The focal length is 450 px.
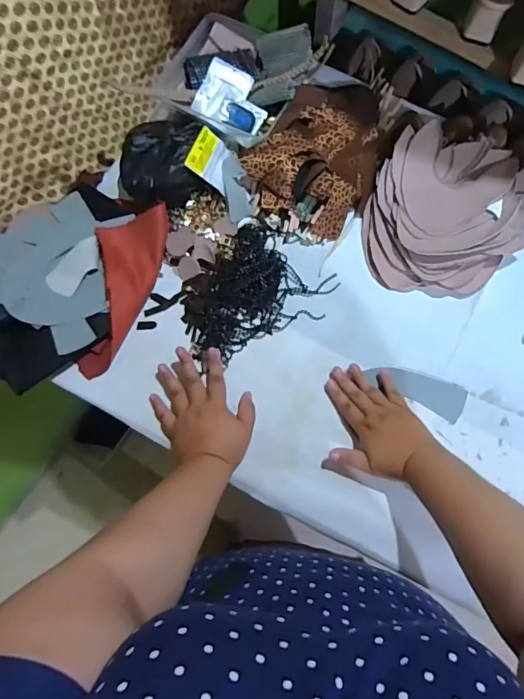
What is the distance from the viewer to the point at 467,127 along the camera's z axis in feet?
2.298

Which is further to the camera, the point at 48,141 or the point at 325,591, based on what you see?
the point at 48,141

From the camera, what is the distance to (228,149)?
2.271 ft

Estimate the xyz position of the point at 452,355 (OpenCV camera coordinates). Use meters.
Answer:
(0.286, 0.005, 0.657)

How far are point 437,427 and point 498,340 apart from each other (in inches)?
6.48

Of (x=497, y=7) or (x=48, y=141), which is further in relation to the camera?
(x=48, y=141)

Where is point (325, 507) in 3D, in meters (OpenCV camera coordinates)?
(0.087, 0.203, 0.606)

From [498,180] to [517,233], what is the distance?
86 mm

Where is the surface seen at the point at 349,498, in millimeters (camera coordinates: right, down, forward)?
(119, 194, 609)

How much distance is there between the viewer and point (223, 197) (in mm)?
688

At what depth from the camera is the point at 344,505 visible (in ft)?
1.990

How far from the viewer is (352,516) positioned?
23.70 inches

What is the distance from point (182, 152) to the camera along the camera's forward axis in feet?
2.121

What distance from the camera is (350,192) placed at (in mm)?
653

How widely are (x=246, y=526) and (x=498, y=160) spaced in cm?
109.3

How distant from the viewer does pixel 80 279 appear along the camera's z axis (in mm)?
660

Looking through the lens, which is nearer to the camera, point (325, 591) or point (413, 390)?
point (325, 591)

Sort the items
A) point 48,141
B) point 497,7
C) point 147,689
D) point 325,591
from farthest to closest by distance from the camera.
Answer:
point 48,141 > point 497,7 > point 325,591 > point 147,689

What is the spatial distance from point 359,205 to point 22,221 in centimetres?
52.2

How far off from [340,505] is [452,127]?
23.54 inches

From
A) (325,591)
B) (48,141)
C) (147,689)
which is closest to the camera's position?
(147,689)

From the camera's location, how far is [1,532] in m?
1.365

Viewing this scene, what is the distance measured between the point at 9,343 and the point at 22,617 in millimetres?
418
